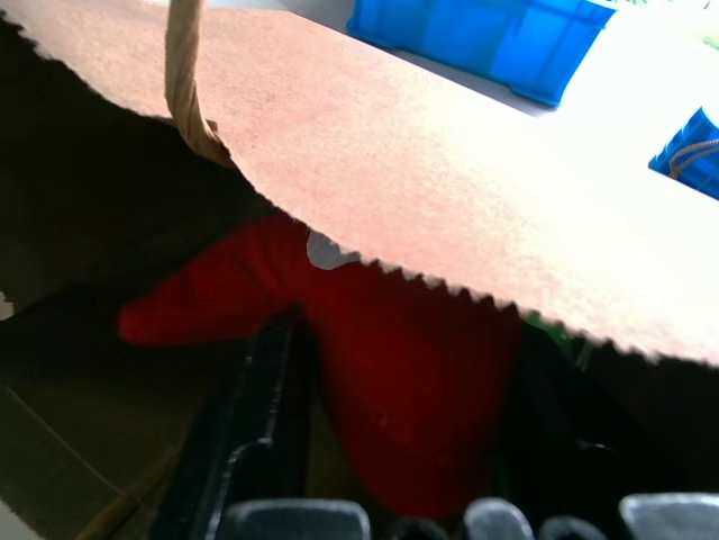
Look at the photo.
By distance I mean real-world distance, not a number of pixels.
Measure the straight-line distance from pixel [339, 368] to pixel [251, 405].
My estimate is 2.0 cm.
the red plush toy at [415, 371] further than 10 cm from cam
no
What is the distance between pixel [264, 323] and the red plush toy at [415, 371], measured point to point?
That's roughly 2.8 cm.
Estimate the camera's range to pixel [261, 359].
Pixel [261, 359] sits about 7.1 cm away.
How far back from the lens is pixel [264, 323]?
It's 8.1 cm away.
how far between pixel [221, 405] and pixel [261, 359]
Best guess: 0.9 cm.
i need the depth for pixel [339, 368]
The camera is 8.0 cm from pixel [339, 368].
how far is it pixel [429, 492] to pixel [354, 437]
roughly 1.6 cm
